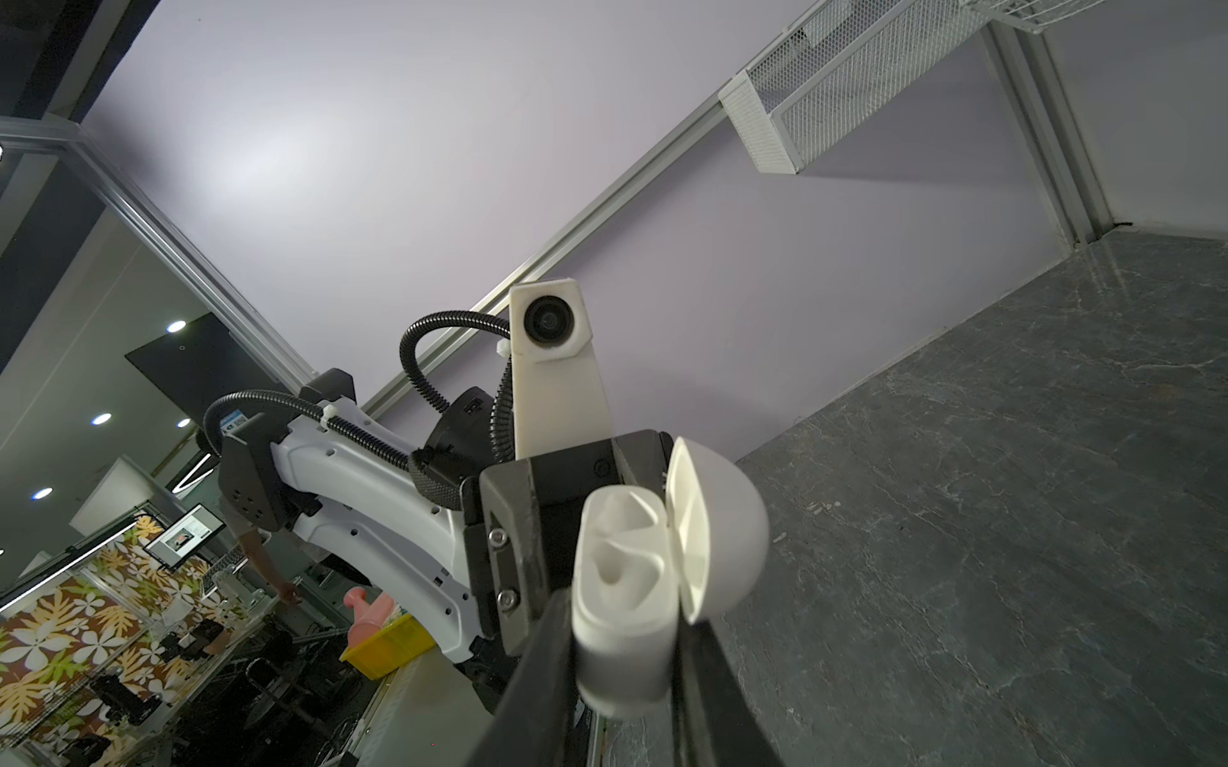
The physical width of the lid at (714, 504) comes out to 1.9 cm.
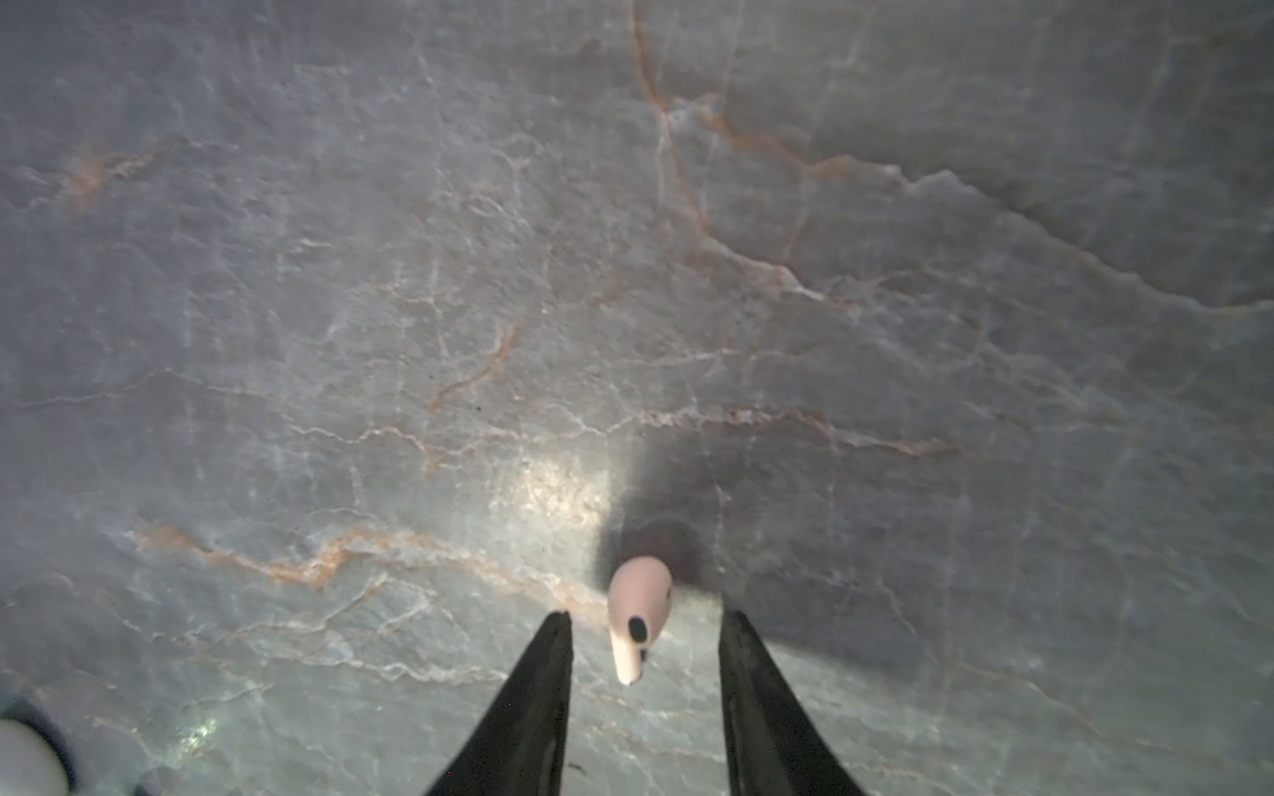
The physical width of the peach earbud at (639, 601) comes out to 1.2 cm.
